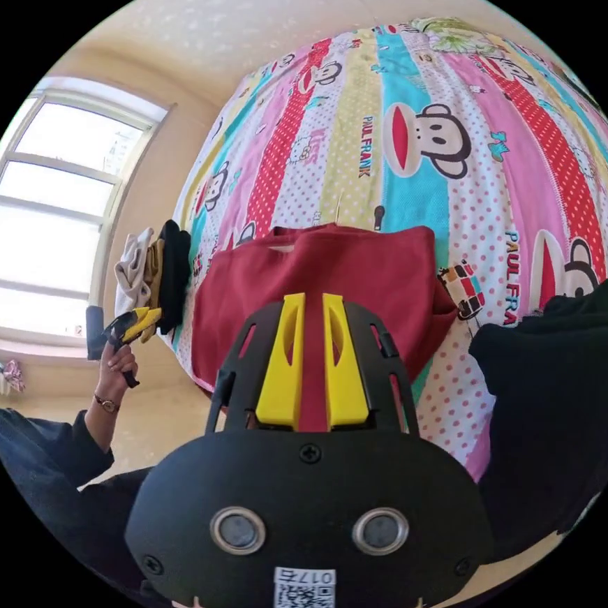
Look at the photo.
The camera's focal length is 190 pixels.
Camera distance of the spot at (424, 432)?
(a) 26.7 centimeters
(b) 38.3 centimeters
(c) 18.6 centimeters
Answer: c
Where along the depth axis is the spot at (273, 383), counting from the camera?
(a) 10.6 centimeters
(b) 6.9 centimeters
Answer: b
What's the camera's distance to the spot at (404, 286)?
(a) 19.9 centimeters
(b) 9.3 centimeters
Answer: a
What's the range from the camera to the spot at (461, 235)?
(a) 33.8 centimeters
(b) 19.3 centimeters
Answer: b
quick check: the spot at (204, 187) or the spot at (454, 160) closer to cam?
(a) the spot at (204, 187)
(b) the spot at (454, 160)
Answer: b
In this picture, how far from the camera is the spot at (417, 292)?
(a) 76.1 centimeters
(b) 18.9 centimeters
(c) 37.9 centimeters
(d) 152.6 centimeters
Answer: b
